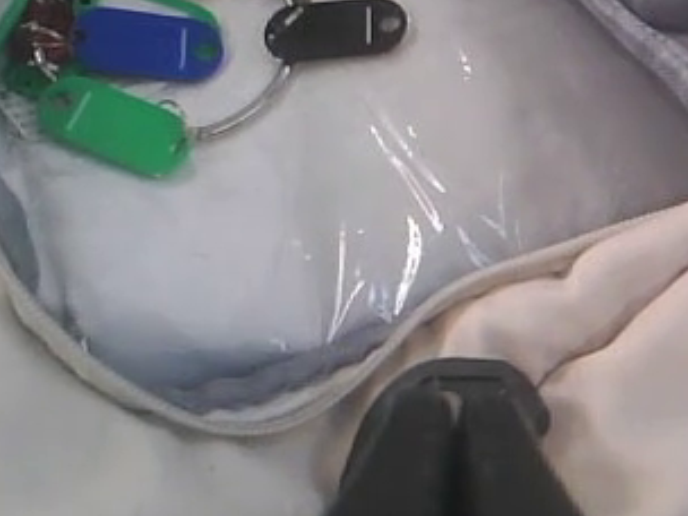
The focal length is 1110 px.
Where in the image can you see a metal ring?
(256, 105)

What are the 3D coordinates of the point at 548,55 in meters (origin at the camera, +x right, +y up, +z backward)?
(0.067, 0.067, -0.360)

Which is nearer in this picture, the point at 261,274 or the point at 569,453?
the point at 569,453

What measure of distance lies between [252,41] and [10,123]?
0.267 ft

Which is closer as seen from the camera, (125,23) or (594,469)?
(594,469)

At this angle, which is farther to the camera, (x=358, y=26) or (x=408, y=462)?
(x=358, y=26)

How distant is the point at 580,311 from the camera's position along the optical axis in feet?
0.768

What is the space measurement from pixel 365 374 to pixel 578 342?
50mm

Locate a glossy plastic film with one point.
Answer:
[480, 182]

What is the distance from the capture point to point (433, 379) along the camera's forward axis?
0.239 metres

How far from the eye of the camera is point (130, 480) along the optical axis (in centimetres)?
23.2

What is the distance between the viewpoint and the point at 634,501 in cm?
21.9

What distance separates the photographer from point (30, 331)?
0.246 metres

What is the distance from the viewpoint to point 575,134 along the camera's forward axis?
34.9 centimetres

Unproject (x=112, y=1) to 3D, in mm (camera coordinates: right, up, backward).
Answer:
(-77, 86, -377)

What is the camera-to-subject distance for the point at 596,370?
229 millimetres

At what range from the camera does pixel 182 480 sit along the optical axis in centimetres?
23.6

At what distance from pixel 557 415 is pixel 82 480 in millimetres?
96
